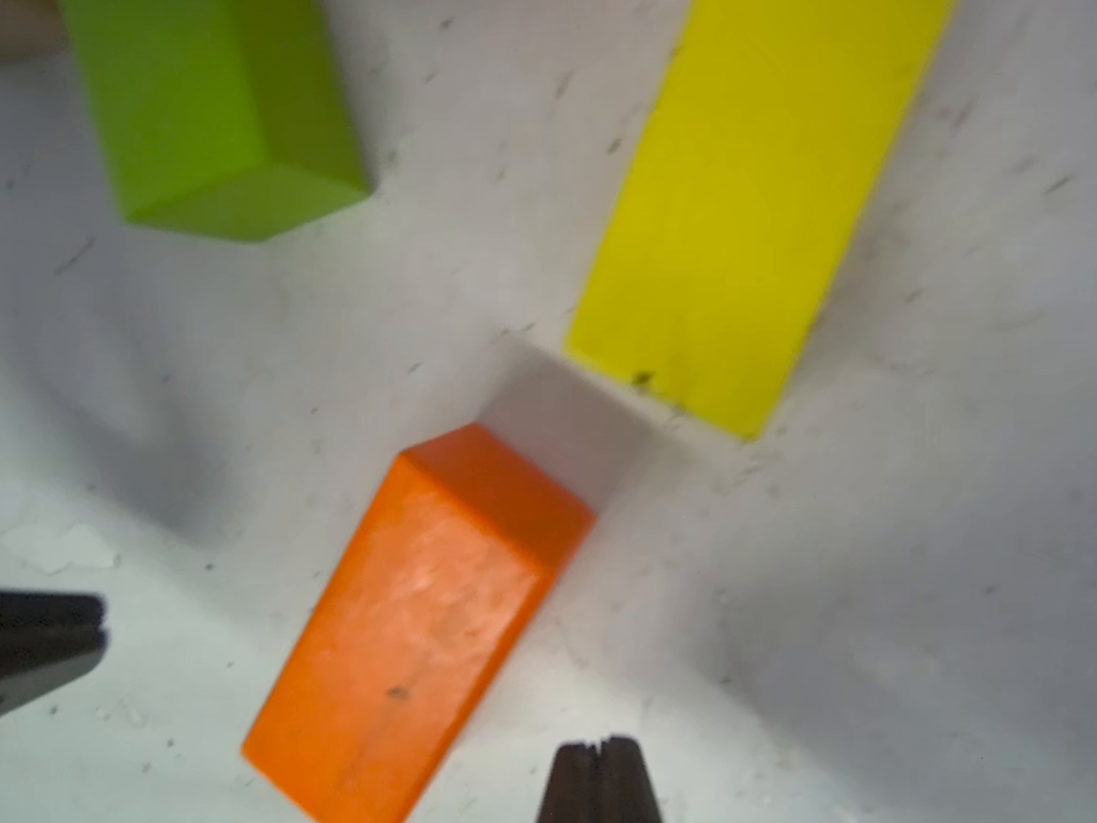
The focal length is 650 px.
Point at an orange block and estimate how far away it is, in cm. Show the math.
Position in the image: (471, 532)
Edges: (329, 585), (488, 685)
Apparent size = sqrt((488 - 329)**2 + (685 - 585)**2) = 188 px
Real size ~ 2.9 cm
Depth = focal length * real size / apparent size = 650 * 2.9 / 188 = 10.0 cm
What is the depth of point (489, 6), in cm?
11.5
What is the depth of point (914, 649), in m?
0.112
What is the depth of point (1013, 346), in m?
0.103
